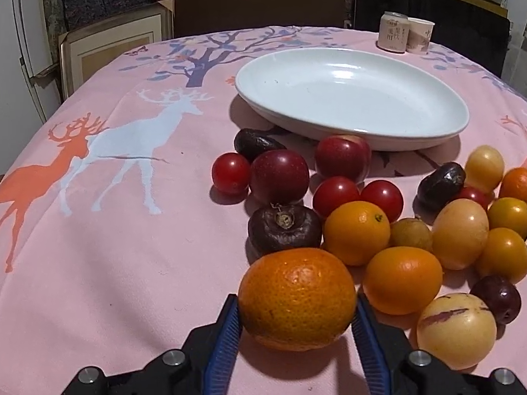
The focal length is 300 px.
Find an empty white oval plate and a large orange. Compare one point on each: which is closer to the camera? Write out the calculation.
Empty white oval plate: pixel (348, 101), depth ≈ 30.8 cm
Large orange: pixel (298, 283), depth ≈ 10.2 cm
Comparison: 10.2 < 30.8
Closer: large orange
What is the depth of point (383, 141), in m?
0.208
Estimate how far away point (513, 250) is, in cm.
13.8
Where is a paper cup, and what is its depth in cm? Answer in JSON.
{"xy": [420, 37], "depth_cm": 51.5}
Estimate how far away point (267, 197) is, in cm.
18.0
